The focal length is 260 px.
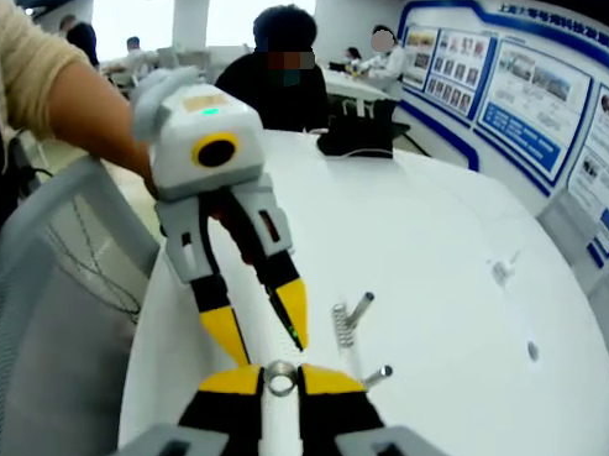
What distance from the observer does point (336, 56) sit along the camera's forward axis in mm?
3665

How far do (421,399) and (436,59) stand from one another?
3913 mm

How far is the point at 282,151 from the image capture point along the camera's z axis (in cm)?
60.8

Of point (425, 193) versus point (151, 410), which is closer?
point (151, 410)

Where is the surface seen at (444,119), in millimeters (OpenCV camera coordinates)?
(1779, -1383, 2742)

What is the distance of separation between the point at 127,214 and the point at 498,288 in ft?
2.01

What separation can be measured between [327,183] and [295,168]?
0.257 feet

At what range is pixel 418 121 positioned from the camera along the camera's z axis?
3.28 m

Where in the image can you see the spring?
(281,377)

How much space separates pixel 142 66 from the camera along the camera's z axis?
8.724 ft

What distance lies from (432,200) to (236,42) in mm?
4257

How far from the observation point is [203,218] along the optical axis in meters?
0.17

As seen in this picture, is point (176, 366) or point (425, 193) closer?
point (176, 366)

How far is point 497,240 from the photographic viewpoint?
51.5cm

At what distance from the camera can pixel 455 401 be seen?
0.22 meters

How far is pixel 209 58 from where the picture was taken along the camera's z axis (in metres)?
3.33

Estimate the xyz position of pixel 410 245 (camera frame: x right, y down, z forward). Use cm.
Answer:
(18.4, 2.8, 42.3)

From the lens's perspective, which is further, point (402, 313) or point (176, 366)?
point (402, 313)
